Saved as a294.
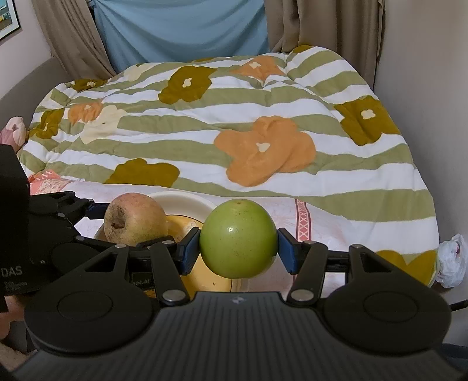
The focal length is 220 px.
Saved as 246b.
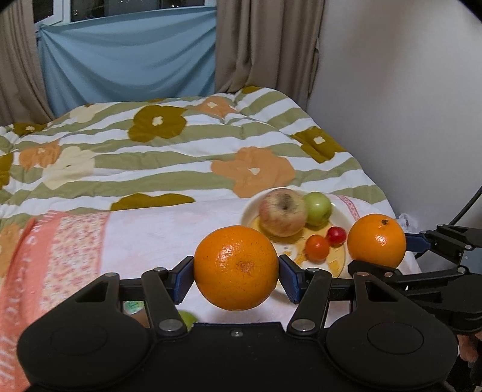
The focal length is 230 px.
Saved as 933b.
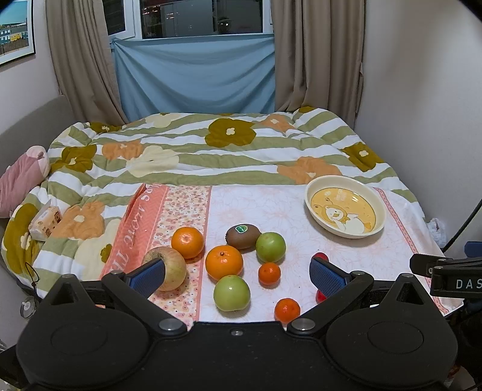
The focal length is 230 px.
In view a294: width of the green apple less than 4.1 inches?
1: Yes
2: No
1
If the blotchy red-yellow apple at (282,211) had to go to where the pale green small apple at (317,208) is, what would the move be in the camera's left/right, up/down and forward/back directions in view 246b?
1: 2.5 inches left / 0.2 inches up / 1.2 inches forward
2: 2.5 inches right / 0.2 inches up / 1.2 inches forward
2
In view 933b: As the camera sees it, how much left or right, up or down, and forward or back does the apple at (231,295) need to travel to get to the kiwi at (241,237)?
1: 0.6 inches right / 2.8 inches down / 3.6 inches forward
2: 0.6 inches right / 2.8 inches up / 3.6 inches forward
2
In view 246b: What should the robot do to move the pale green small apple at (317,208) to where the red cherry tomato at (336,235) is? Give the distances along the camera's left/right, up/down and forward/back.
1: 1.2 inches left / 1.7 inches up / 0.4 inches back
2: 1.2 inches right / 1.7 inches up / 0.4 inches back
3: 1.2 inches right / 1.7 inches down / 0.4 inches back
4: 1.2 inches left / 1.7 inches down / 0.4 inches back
3
